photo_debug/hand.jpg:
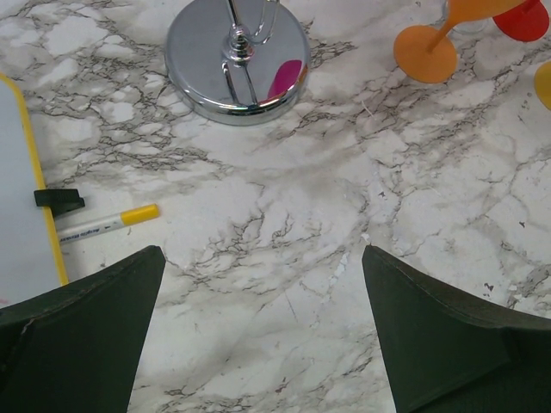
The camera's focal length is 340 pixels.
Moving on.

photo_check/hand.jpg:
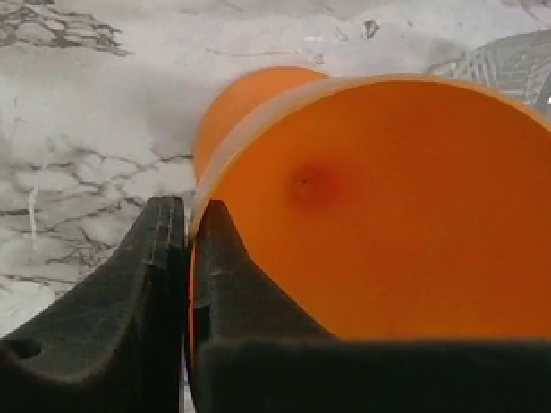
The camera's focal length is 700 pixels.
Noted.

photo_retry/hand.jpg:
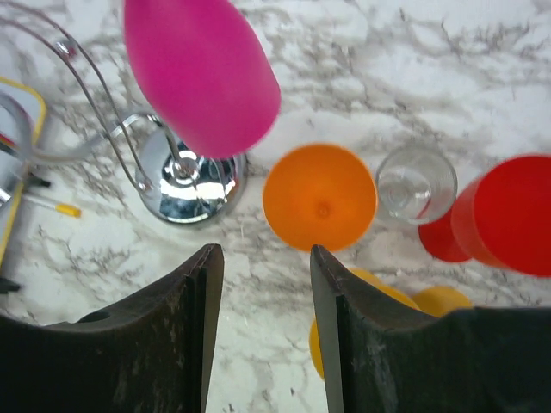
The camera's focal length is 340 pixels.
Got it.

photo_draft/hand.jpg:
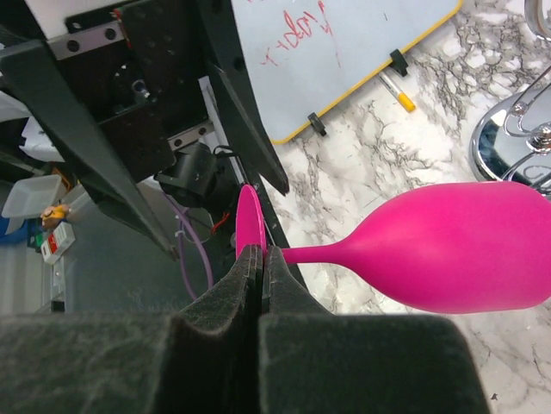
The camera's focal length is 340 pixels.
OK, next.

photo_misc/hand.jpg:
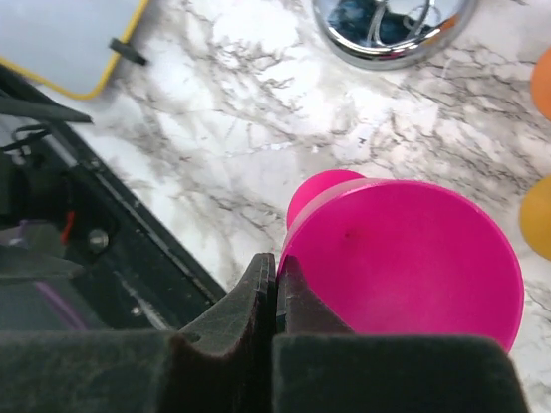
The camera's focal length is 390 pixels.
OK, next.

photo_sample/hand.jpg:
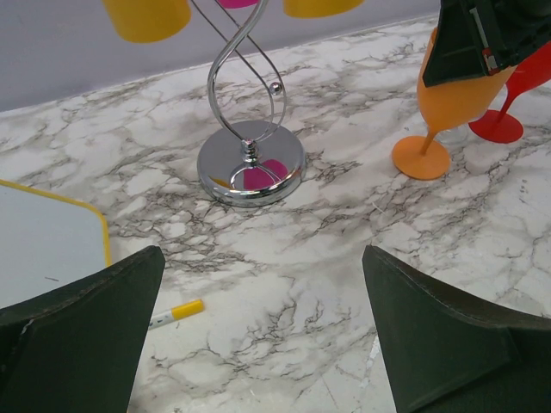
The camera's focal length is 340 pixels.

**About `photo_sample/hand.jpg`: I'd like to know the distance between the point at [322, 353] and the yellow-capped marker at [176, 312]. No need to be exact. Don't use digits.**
Fifteen centimetres.

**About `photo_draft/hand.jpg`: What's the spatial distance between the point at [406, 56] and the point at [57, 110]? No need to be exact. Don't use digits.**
Fifty-one centimetres.

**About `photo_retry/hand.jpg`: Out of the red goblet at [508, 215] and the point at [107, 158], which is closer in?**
The red goblet at [508, 215].

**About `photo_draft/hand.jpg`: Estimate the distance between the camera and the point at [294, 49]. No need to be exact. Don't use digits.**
Fifty centimetres.

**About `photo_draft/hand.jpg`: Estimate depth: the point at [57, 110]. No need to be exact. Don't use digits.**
Sixteen centimetres.

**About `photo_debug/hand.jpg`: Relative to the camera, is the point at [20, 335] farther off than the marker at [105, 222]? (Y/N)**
N.

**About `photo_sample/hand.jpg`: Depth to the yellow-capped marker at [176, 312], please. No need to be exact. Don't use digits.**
Thirty-four centimetres.

